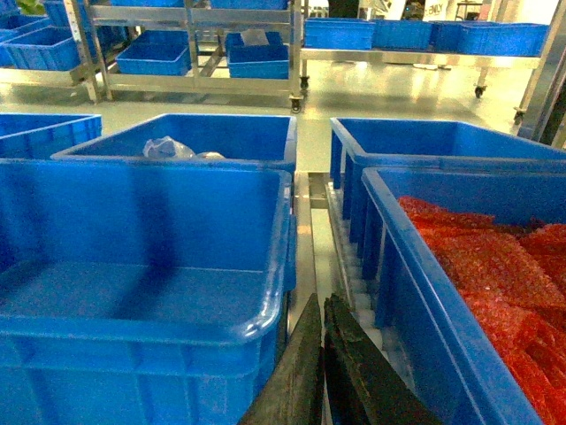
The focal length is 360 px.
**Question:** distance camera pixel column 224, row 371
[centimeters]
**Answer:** 19.3

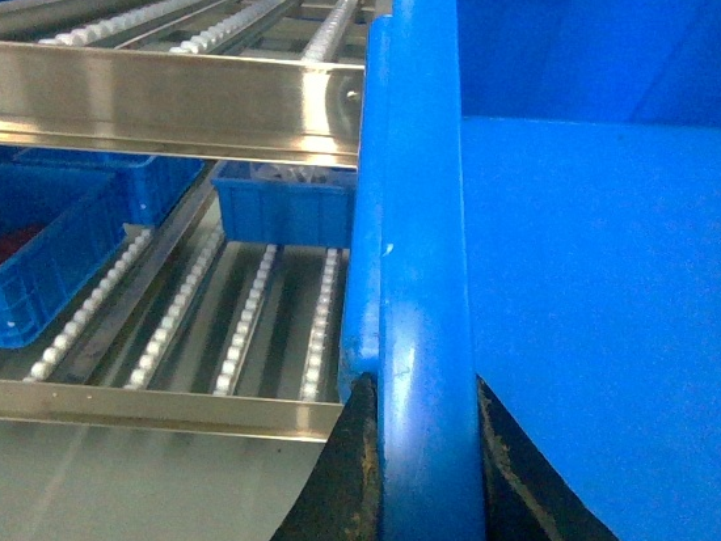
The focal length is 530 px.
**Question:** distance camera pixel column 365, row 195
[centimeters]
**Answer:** 10.3

